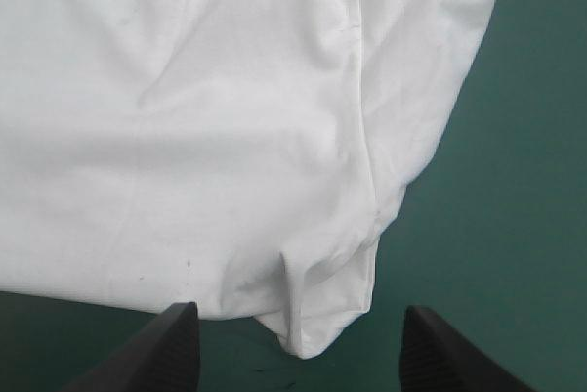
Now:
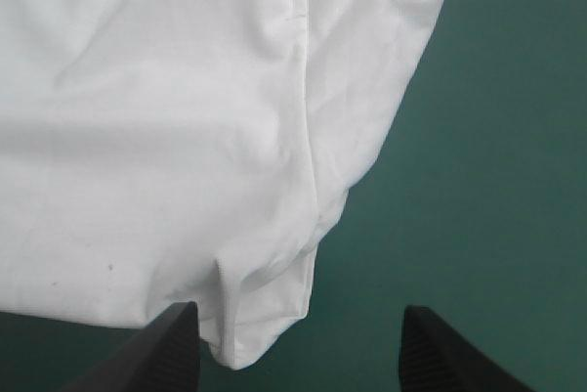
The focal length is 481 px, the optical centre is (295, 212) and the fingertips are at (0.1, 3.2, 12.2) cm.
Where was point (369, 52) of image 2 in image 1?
[422, 55]
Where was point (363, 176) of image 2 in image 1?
[420, 173]
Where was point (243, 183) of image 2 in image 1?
[305, 183]
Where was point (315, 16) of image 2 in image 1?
[369, 25]
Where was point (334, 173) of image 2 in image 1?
[391, 170]
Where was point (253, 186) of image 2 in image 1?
[314, 185]
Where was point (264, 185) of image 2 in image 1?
[324, 184]
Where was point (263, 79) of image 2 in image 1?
[321, 87]
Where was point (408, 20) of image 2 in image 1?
[460, 21]
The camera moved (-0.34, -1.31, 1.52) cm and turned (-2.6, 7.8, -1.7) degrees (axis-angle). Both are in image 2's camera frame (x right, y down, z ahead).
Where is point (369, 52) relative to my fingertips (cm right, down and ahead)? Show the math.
Same point in image 1: (422, 55)
Lens distortion: small
Without the rotation = (422, 55) rotated by (2.6, -7.8, 1.7) degrees = (360, 38)
Disparity in y = 38 - 52 = -14 px
Pixels from centre = 38 - 212 = -174 px
Depth = (focal length · move down - pixels from centre · move ahead) / disparity = (481 · (-1.31) - (-174) · 1.52) / (-14) = (-630.11 - (-264.48)) / (-14) = -365.63 / (-14) = 26.1 cm
Right of the camera = (x - centre x) · depth / focal length = (369 - 295) · 26.1 / 481 = 4.0 cm
Down from the camera = (y - centre y) · depth / focal length = (52 - 212) · 26.1 / 481 = -8.7 cm
Offset = (right, down, depth) - fingertips = (4.0, -8.7, 26.1) - (0.1, 3.2, 12.2) = (3.9, -11.9, 13.9) cm
Between the fingers? no
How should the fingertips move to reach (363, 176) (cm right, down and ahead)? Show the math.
Same point in image 1: (420, 173)
Lens distortion: small
Without the rotation = (420, 173) rotated by (2.6, -7.8, 1.7) degrees = (354, 155)
Disparity in y = 155 - 176 = -21 px
Pixels from centre = 155 - 212 = -57 px
Depth = (focal length · move down - pixels from centre · move ahead) / disparity = (481 · (-1.31) - (-57) · 1.52) / (-21) = (-630.11 - (-86.64)) / (-21) = -543.47 / (-21) = 25.9 cm
Right of the camera = (x - centre x) · depth / focal length = (363 - 295) · 25.9 / 481 = 3.7 cm
Down from the camera = (y - centre y) · depth / focal length = (176 - 212) · 25.9 / 481 = -1.9 cm
Offset = (right, down, depth) - fingertips = (3.7, -1.9, 25.9) - (0.1, 3.2, 12.2) = (3.6, -5.1, 13.7) cm
Between the fingers? no
